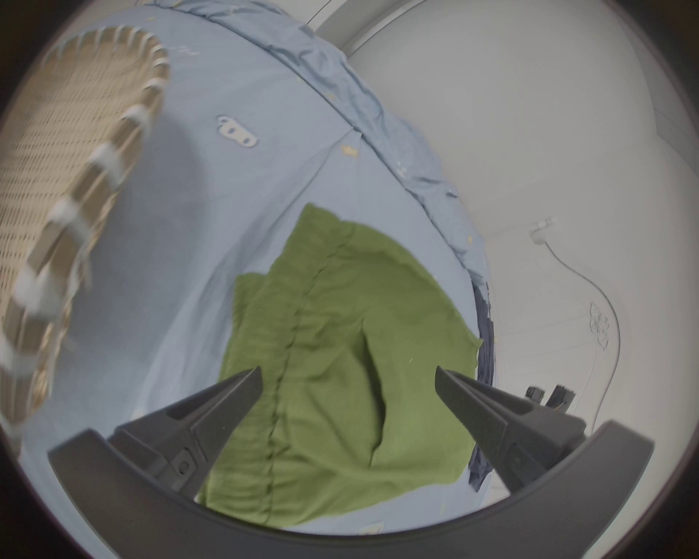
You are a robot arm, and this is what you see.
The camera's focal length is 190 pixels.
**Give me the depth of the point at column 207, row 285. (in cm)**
approx. 9.8 centimeters

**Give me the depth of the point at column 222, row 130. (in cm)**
approx. 12.9 centimeters

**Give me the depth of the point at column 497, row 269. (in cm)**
approx. 97.4 centimeters

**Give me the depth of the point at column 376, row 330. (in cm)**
approx. 17.1 centimeters

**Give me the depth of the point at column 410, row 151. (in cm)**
approx. 40.2 centimeters

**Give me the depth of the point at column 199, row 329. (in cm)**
approx. 8.9 centimeters

